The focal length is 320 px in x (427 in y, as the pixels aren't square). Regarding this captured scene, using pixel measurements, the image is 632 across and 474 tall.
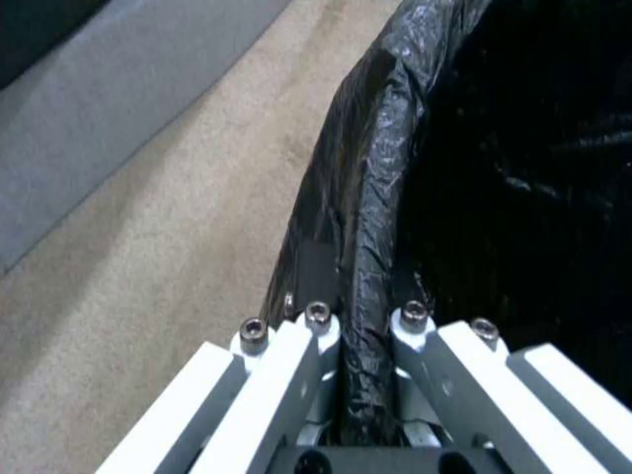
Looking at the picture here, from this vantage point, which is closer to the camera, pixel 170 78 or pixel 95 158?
pixel 95 158

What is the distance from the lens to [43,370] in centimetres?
39.2

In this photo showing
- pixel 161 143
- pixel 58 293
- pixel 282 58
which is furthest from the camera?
pixel 282 58

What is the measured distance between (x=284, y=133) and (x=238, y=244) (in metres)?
0.197

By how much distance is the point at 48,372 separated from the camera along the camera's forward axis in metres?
0.392

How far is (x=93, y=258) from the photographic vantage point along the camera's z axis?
46.0 cm

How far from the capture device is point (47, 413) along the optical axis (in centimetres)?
37.4

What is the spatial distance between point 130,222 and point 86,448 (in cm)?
23.7

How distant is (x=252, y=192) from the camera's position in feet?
1.769

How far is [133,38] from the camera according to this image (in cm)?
44.9

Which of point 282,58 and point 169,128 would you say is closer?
point 169,128

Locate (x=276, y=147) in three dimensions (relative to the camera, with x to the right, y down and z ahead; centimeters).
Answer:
(-7.1, -12.3, 58.7)

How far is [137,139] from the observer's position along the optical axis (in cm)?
53.0

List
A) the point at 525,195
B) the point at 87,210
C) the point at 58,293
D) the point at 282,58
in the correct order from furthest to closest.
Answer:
1. the point at 282,58
2. the point at 87,210
3. the point at 58,293
4. the point at 525,195

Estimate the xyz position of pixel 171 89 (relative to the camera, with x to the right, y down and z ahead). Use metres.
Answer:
(-0.246, -0.189, 0.546)

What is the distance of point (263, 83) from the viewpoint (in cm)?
65.4

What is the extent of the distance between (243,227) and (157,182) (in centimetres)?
16.0

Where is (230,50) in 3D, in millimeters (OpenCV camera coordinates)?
(-169, -279, 637)

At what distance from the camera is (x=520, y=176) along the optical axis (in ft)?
0.793

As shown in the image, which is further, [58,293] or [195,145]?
[195,145]

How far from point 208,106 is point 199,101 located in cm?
2.0

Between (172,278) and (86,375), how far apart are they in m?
0.134

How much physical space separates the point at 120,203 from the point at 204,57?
0.802ft
